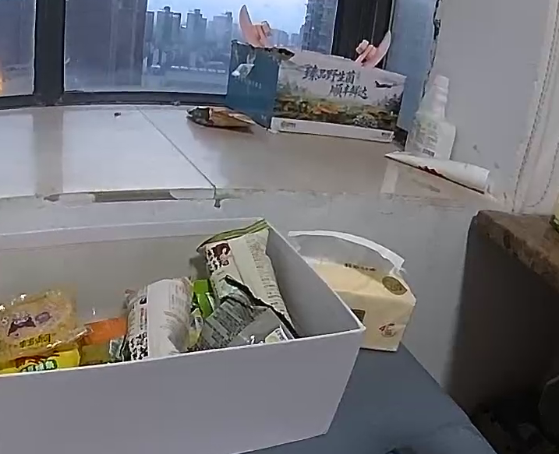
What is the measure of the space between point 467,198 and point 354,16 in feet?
1.949

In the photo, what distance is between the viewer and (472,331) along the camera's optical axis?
37.15 inches

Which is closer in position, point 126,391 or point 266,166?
point 126,391

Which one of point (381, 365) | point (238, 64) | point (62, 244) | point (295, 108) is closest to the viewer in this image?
point (62, 244)

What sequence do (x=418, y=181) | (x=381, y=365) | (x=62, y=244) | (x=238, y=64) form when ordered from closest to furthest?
(x=62, y=244) → (x=381, y=365) → (x=418, y=181) → (x=238, y=64)

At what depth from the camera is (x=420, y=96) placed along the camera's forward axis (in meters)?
0.957

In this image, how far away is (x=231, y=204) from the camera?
0.574 metres

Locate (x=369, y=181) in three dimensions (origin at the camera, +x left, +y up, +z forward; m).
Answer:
(-0.137, 0.070, 0.717)

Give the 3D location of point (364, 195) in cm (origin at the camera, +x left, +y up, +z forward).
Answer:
(-11.8, 4.5, 66.0)

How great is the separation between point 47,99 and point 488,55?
0.889 metres

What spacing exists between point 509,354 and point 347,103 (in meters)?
0.715

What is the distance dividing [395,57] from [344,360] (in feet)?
3.073

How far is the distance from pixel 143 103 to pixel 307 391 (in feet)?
2.636

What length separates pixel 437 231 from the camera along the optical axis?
2.487 ft

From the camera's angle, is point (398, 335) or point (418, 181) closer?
point (398, 335)

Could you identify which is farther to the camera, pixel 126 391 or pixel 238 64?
pixel 238 64

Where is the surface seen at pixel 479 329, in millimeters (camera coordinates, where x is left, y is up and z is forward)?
(-436, -197, 953)

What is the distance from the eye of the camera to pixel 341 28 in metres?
1.147

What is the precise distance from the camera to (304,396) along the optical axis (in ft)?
1.197

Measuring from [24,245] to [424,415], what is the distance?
17.16 inches

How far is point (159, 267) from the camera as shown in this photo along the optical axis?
1.590 feet

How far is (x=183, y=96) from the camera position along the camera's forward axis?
1050mm

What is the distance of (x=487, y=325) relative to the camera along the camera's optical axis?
959 millimetres
